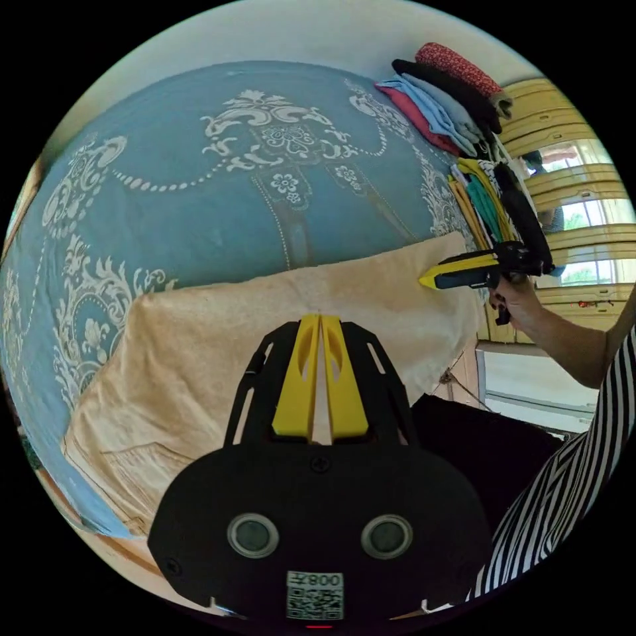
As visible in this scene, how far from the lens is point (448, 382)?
1190mm

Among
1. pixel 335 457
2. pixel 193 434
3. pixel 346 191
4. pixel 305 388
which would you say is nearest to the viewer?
pixel 335 457

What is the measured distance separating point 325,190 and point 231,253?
0.488ft

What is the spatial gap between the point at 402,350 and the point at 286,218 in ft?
0.712

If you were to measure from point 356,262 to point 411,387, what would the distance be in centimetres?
18.2

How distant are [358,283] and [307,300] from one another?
0.219 ft

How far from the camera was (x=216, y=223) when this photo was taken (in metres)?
0.161

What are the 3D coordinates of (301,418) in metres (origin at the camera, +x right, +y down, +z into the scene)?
(-0.008, 0.036, 0.065)

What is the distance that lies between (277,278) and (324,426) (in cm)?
16.3

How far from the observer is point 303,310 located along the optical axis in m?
0.184

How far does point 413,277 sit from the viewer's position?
9.75 inches

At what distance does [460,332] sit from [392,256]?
210 mm

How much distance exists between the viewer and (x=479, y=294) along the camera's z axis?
0.360 metres

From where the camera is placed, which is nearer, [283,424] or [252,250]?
[283,424]

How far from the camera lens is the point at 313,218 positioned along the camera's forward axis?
0.667ft

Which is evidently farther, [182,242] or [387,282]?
[387,282]

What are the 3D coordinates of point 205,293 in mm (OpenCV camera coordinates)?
(-107, -28, 148)

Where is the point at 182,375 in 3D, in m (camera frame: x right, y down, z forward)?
(-0.129, 0.048, 0.138)

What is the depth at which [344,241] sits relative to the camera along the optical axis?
0.718 feet

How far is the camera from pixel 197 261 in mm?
156

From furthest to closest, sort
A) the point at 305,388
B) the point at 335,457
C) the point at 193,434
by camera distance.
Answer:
the point at 193,434, the point at 305,388, the point at 335,457

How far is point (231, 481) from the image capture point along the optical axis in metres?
0.040

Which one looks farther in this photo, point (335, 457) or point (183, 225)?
point (183, 225)
